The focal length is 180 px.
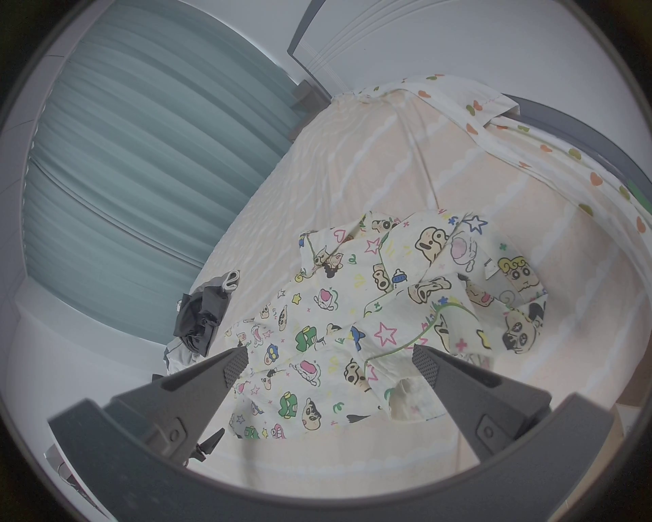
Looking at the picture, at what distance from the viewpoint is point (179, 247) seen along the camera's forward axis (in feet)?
4.34

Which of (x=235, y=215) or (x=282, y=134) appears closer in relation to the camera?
(x=282, y=134)

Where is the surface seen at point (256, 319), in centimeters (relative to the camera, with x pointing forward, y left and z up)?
(41.9, 17.4, -15.0)

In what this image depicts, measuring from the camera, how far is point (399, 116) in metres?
0.23

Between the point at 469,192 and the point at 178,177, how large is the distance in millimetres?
1674

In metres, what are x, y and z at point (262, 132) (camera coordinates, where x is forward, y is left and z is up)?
(1.149, 0.492, 1.005)

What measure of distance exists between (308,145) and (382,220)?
1.440 feet

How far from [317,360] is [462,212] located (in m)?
0.28

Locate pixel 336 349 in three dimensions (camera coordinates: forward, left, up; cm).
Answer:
(23.1, -1.6, -12.4)

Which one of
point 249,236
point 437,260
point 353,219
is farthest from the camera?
point 249,236

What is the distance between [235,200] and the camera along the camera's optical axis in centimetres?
134.0

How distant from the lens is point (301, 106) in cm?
101.3

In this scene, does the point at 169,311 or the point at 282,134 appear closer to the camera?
the point at 282,134

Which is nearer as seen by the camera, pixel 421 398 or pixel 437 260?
pixel 421 398

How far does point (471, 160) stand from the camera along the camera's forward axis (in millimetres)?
188

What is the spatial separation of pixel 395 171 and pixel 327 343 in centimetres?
28.2

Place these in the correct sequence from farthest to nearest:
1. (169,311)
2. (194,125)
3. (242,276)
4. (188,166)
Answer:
(169,311)
(188,166)
(194,125)
(242,276)

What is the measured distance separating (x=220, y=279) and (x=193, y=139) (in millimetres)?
1118

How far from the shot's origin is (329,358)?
0.767 feet

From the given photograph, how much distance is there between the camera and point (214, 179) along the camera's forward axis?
1.18 metres

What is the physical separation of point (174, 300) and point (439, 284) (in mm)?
2296

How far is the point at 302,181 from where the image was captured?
0.50 meters

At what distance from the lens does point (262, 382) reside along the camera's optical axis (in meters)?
0.30
